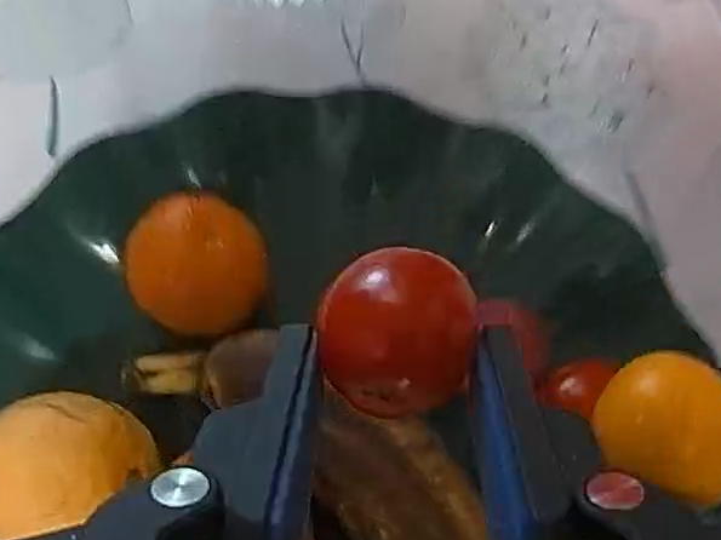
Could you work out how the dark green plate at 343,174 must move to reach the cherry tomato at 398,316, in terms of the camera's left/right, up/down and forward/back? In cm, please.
1.5 cm to the right, 2.0 cm down, 11.9 cm back
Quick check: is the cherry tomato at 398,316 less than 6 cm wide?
yes
